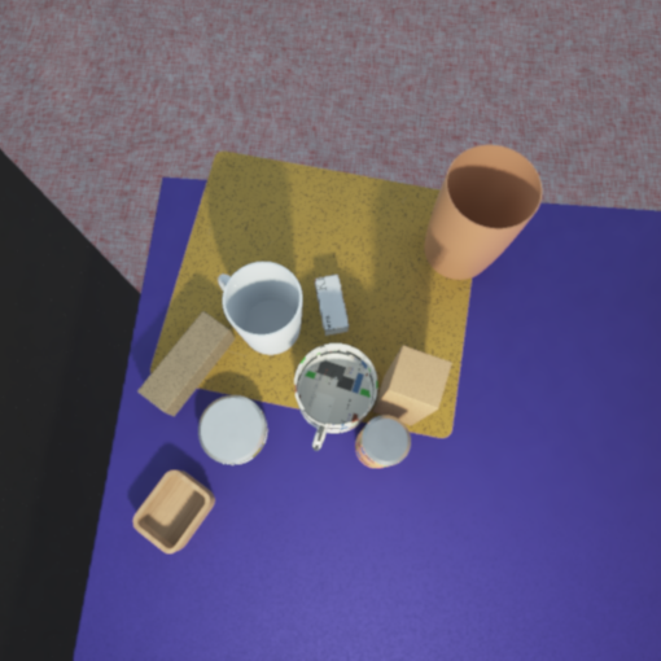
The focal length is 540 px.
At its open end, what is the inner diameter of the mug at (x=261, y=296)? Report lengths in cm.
8.9
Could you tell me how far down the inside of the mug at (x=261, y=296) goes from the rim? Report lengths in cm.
11.8
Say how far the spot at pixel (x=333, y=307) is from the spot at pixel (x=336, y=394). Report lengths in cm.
11.7
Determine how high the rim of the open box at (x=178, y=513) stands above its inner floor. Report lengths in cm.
2.9
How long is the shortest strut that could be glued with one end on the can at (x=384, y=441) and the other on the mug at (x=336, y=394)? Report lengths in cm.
1.0
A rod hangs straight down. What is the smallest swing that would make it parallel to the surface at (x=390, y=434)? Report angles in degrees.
90
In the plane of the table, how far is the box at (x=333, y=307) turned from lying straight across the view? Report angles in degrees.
79
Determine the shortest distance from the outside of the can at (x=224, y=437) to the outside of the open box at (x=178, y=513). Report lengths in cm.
3.6
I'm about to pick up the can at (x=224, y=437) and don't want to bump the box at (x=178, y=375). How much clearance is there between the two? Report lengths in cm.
3.5
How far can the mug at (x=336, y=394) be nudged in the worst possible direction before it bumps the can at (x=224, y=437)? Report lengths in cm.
4.7
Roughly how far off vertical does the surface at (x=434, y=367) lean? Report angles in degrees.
90
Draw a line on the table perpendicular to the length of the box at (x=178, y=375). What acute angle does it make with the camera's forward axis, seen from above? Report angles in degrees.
55
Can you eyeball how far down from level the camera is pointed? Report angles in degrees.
75
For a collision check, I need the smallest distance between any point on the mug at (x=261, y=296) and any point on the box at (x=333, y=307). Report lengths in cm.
3.0
